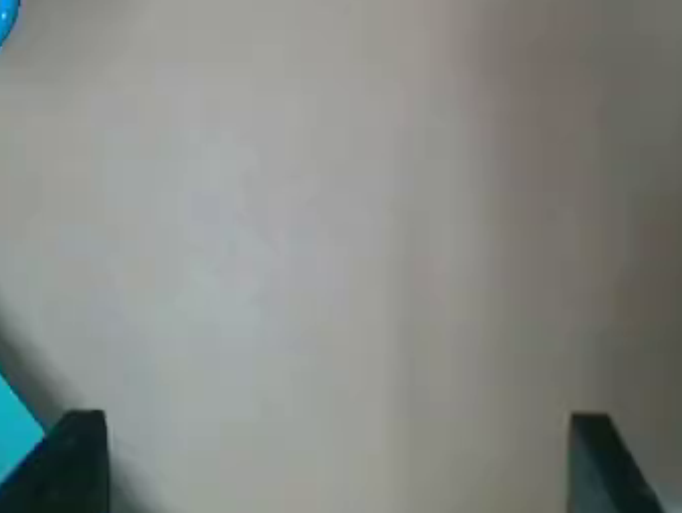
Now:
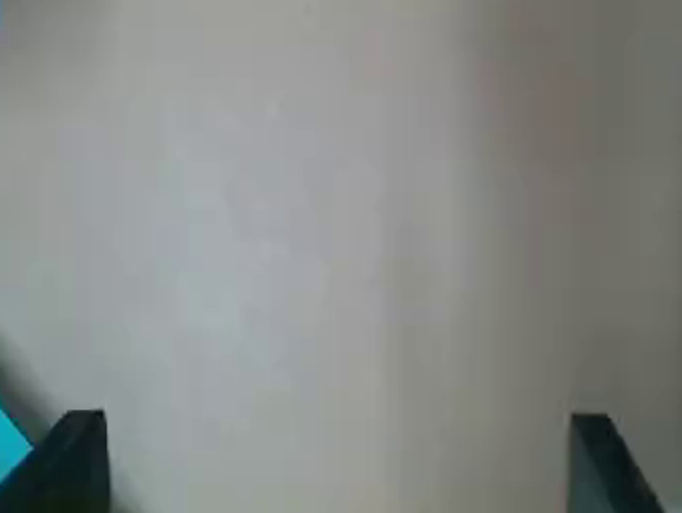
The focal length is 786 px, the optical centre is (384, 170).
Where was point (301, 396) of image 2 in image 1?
[312, 385]
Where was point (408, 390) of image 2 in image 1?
[418, 381]
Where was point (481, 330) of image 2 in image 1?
[492, 322]
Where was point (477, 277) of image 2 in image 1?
[489, 270]
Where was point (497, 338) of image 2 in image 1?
[508, 331]
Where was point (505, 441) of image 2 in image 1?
[513, 434]
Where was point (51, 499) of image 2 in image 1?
on the gripper
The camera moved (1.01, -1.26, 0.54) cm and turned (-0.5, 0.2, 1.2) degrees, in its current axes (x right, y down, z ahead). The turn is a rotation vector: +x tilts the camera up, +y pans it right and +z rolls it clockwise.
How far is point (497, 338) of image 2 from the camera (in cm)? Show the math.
In image 1: (508, 331)
Lens distortion: small
With the camera's turn undone = (508, 331) rotated by (0.5, -0.2, -1.2) degrees = (508, 321)
Parallax in y = 321 − 338 = -17 px
Pixels from centre = 321 − 170 = 151 px
Depth = (focal length × move down − pixels from centre × move ahead) ÷ parallax = (786 × (-1.26) − 151 × 0.54) ÷ (-17) = (-990.36 − 81.54) ÷ (-17) = -1071.9 ÷ (-17) = 63.1 cm
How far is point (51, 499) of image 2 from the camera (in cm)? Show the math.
In image 1: it moves with the camera, so can't triangulate
Depth by eye ≈ 11.7 cm
